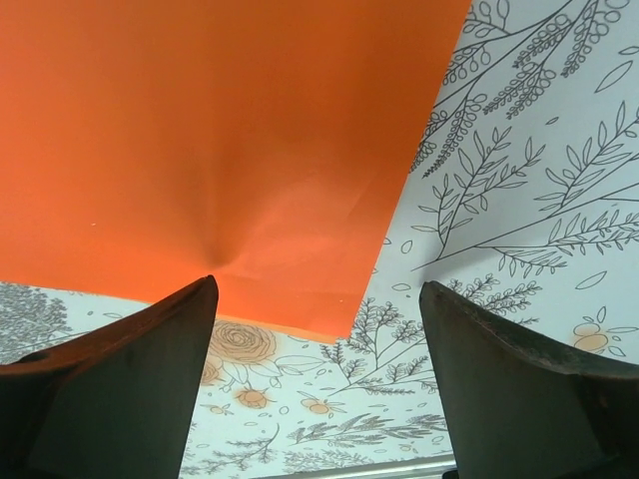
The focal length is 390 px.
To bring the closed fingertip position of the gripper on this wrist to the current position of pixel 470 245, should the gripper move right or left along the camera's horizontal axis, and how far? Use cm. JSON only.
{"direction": "right", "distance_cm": 5.5}

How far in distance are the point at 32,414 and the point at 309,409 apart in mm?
186

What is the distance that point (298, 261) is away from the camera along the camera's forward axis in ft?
0.493

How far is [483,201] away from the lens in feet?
0.417

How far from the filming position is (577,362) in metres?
0.072

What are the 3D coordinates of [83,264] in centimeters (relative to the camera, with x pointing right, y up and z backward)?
(-9.9, -1.1, -16.2)

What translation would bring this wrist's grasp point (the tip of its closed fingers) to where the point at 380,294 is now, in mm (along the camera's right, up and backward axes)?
(26, -4, -10)

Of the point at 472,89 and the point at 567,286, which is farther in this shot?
the point at 567,286

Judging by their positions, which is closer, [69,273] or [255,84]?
[255,84]

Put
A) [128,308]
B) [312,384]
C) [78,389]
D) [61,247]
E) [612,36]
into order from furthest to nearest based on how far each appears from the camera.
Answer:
[312,384] > [128,308] > [61,247] > [612,36] > [78,389]

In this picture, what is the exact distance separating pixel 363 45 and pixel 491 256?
0.086 meters

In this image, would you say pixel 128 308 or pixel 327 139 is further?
pixel 128 308

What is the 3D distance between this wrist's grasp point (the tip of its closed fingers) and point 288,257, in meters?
0.016

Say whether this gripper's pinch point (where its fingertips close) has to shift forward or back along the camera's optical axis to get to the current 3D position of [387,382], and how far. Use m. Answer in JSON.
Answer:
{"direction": "forward", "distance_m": 0.050}

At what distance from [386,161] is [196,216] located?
0.070 m

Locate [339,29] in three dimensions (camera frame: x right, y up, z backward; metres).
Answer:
(0.005, 0.053, -0.099)

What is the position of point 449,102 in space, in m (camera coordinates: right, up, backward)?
(0.035, 0.038, -0.108)

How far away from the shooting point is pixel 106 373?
0.074 meters

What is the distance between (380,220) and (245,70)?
0.064 metres

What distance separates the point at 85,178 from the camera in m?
0.135

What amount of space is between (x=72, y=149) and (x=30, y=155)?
0.016m

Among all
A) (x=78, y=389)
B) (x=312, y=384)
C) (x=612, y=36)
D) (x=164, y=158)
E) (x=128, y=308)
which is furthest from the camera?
(x=312, y=384)

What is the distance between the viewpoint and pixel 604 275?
14.2 centimetres

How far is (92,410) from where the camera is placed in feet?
0.230

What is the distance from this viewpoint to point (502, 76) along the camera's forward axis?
0.337 ft

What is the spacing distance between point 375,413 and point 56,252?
0.178 meters

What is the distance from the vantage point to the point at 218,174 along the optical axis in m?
0.129
